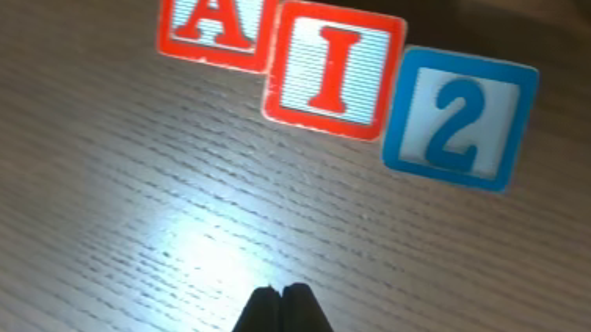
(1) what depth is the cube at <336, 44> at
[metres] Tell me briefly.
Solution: The cube at <336, 44> lies at roughly 0.119 metres from the camera.
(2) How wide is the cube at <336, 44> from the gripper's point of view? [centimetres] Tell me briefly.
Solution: The cube at <336, 44> has a width of 2.9 centimetres.
